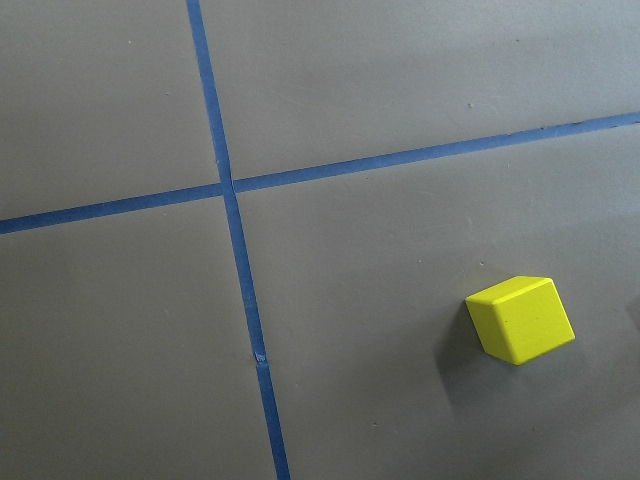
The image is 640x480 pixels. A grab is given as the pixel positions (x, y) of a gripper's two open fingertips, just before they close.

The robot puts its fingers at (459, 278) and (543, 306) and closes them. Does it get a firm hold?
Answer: No

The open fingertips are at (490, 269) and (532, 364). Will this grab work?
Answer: Yes

